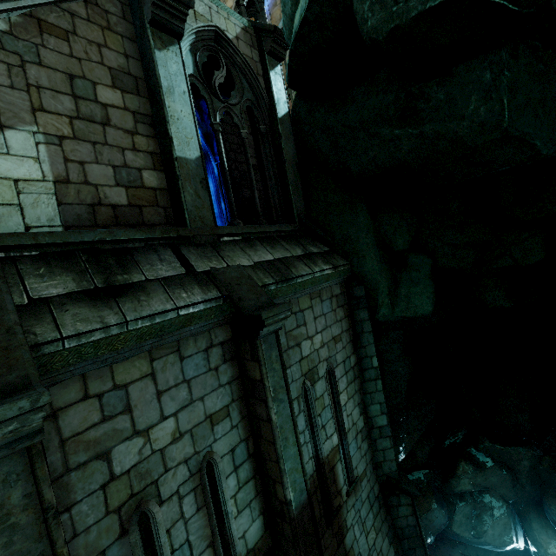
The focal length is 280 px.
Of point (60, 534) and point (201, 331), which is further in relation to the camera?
point (201, 331)

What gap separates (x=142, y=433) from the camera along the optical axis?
3469 millimetres

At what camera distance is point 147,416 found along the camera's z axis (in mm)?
3529

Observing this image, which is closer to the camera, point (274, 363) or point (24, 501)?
point (24, 501)

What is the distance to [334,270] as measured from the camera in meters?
6.85

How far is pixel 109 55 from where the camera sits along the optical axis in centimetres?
464

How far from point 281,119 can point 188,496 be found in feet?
26.5

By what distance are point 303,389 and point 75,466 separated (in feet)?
12.9

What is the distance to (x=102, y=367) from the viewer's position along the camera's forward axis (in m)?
3.22

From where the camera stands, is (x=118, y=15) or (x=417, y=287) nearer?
(x=118, y=15)

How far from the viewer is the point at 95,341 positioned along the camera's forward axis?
3.03 meters

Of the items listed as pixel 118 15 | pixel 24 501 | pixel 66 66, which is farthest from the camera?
pixel 118 15

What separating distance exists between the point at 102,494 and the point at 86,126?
5.01 meters

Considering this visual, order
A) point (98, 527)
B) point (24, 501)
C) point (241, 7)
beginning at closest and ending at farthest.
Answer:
point (24, 501)
point (98, 527)
point (241, 7)

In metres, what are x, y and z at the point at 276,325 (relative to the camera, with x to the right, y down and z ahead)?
(-0.02, 0.76, 4.45)

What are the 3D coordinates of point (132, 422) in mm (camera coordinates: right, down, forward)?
(-1779, 1768, 3398)

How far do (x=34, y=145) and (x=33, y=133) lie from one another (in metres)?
0.17

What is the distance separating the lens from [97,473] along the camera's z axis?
3092 millimetres

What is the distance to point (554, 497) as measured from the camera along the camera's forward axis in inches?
468

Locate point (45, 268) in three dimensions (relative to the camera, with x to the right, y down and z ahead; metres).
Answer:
(-2.75, -0.11, 3.29)

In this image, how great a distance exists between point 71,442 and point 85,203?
3.18 meters

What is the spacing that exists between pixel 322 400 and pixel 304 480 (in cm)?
179

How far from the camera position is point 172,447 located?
12.2 ft
